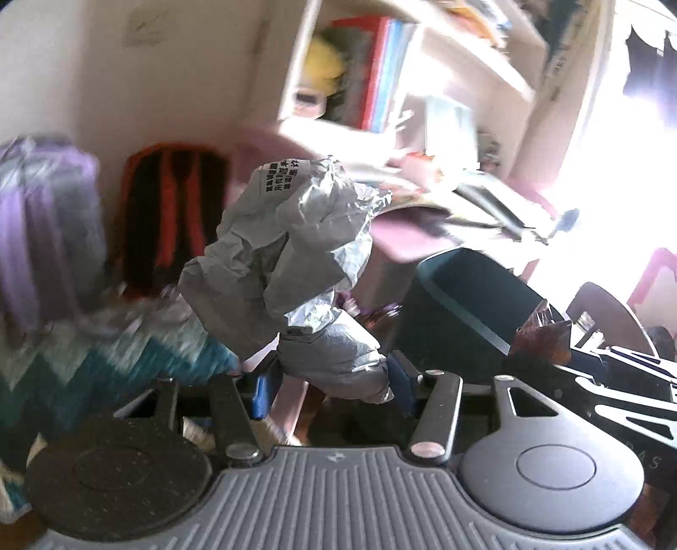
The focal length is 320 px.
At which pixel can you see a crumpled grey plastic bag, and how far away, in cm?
(292, 262), 10.2 cm

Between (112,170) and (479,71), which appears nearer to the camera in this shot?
(112,170)

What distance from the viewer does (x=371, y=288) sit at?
41.4 cm

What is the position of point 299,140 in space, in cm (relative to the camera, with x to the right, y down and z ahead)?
(-7.0, -28.8, 59.3)

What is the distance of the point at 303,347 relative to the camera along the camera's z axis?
119mm

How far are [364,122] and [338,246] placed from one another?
64.7cm

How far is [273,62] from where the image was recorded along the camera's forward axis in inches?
21.52

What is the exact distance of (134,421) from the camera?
63 millimetres

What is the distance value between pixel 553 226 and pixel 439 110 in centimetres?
49.6

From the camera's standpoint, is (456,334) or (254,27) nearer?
(456,334)

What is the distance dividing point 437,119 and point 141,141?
830 millimetres

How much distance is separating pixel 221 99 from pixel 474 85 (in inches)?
38.49

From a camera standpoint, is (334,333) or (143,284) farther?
(143,284)

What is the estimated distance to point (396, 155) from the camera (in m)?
0.778

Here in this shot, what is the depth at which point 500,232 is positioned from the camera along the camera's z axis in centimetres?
60.1

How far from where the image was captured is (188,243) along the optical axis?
2.217 feet

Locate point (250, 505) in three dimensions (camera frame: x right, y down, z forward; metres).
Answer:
(-0.015, 0.040, 0.045)

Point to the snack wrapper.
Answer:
(540,334)

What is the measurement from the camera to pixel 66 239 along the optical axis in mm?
423
